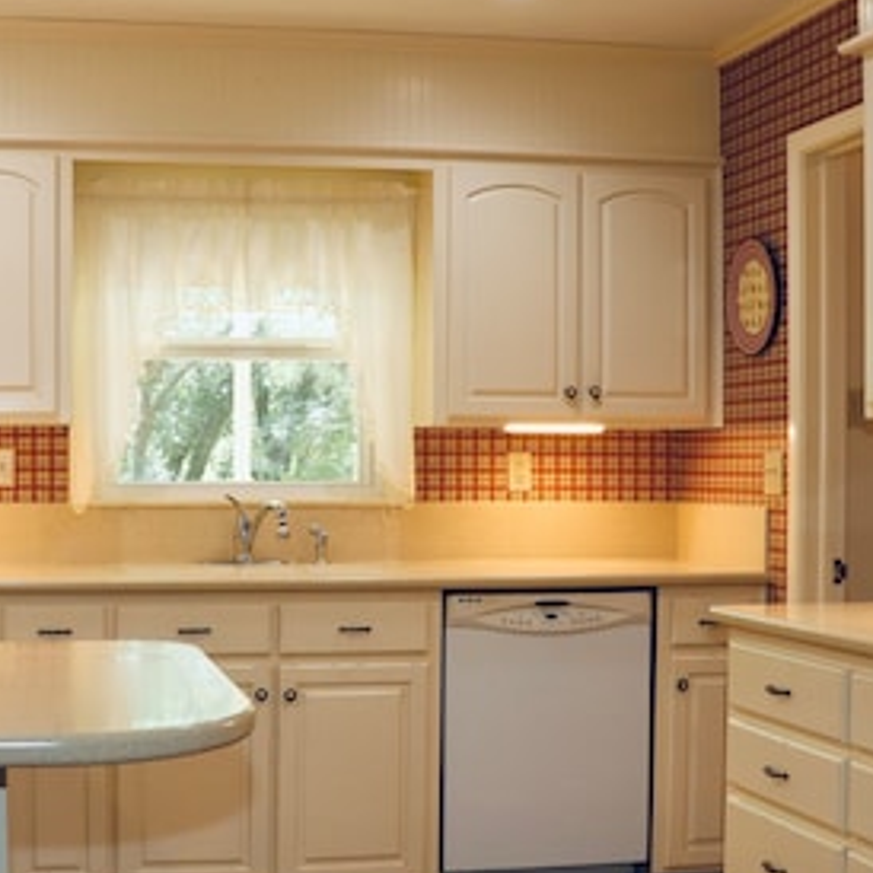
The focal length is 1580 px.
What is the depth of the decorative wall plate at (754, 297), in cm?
432.8
